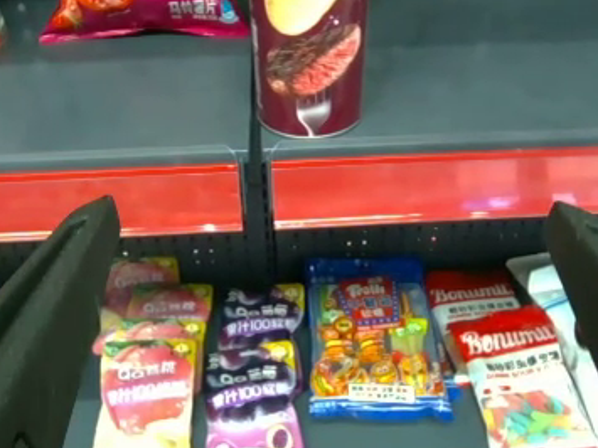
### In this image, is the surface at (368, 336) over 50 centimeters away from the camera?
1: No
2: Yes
2

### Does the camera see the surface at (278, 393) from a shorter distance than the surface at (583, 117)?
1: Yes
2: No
2

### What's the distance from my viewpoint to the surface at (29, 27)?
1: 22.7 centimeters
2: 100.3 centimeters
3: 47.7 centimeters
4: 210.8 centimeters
3

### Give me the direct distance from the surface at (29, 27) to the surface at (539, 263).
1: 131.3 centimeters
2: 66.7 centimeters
2

